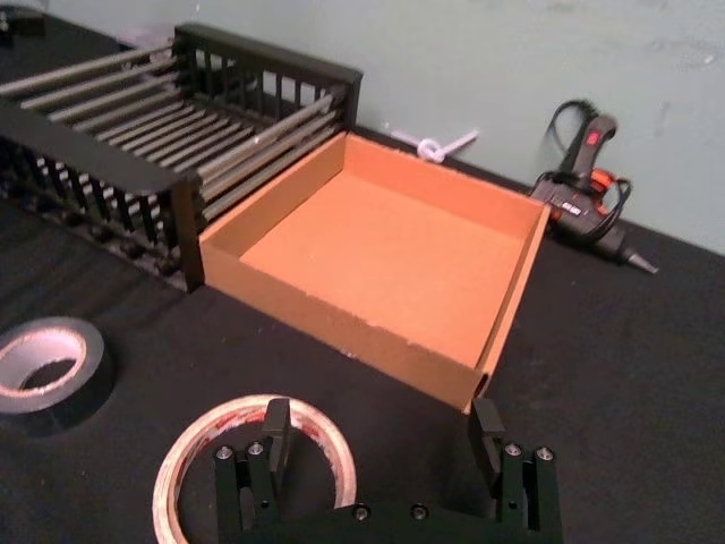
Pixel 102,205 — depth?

309 mm.

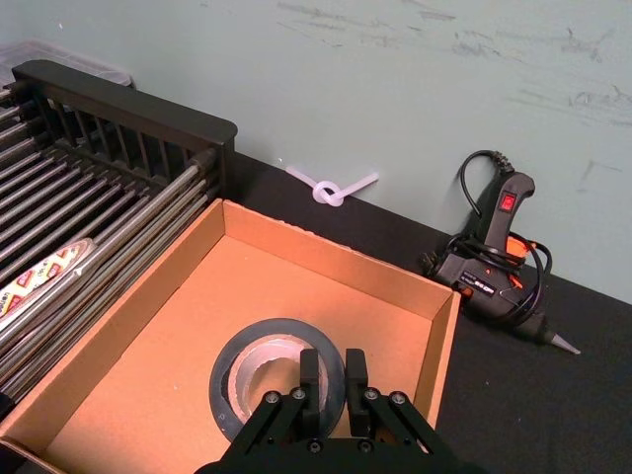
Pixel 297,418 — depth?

148 mm.

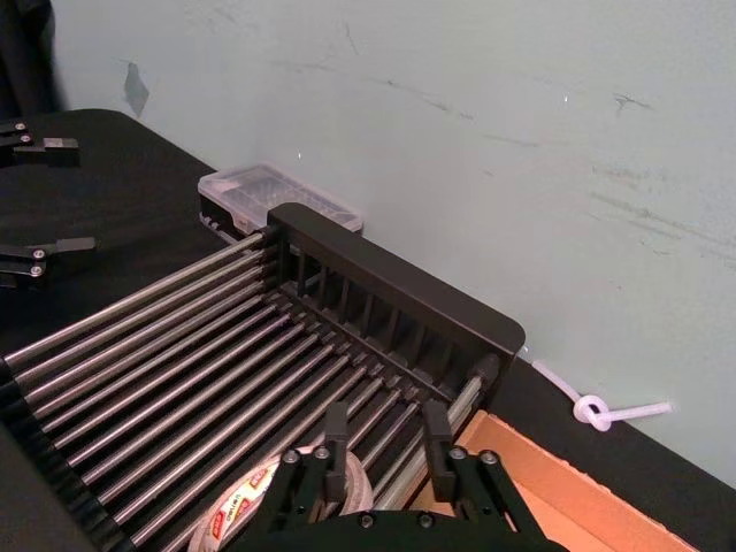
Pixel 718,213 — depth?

263 mm.

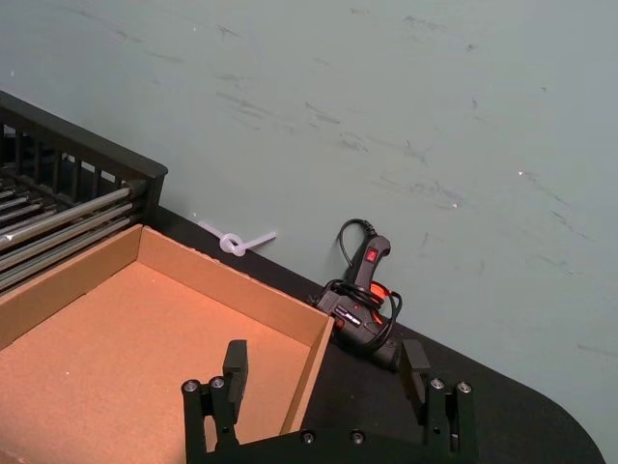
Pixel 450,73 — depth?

337 mm.

